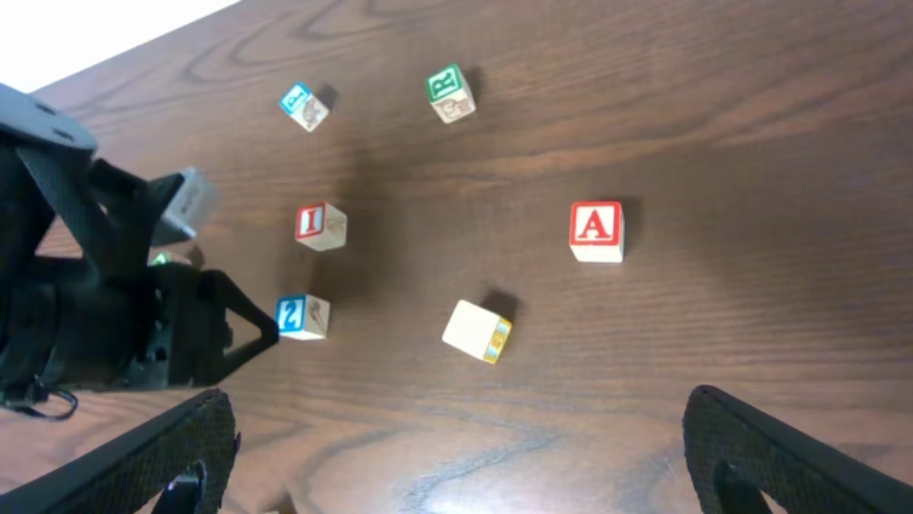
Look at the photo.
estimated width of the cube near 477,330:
3.9 centimetres.
